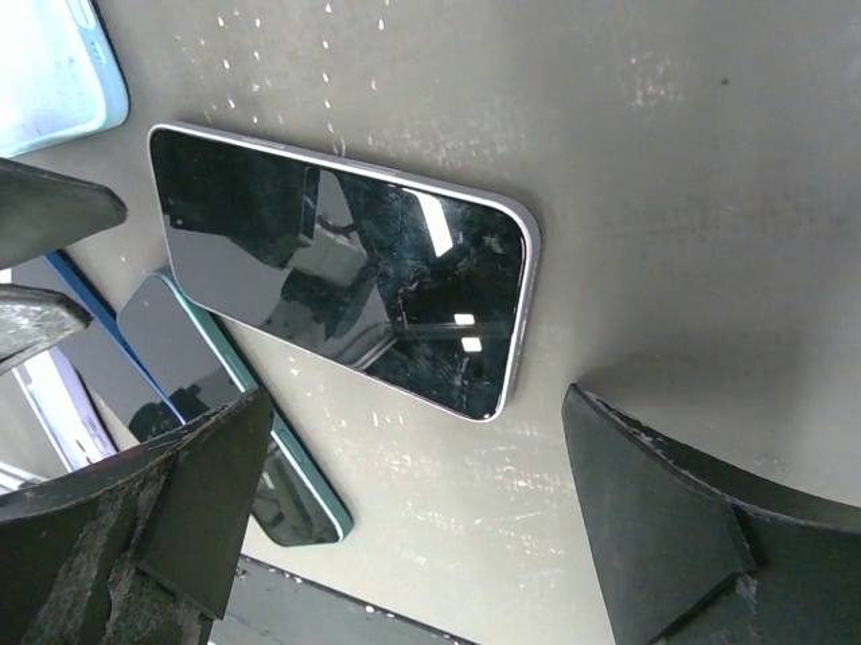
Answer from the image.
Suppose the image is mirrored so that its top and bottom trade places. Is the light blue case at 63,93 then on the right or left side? Left.
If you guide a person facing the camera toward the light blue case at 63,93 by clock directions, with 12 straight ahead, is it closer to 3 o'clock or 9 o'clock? 3 o'clock.
